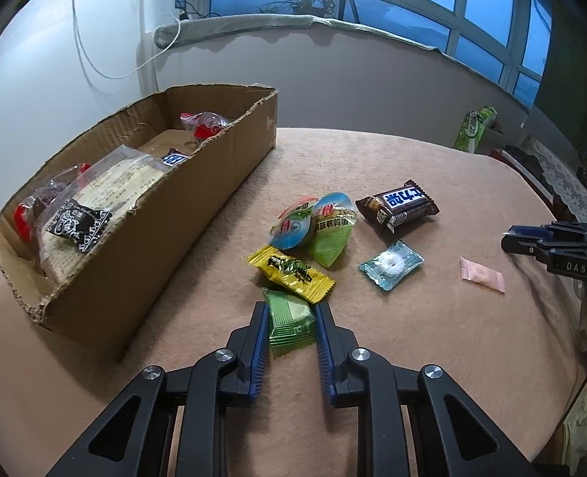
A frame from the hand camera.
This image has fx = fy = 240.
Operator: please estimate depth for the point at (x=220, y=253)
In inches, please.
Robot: approx. 5.9 inches
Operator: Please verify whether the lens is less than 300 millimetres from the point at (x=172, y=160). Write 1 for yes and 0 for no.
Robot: 1
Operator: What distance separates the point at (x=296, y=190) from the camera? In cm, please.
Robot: approx. 20.0 centimetres
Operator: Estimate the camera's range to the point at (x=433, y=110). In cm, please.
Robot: approx. 66.2 centimetres
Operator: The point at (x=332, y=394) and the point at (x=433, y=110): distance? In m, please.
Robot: approx. 0.921 metres
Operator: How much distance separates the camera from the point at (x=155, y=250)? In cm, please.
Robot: approx. 10.8 centimetres
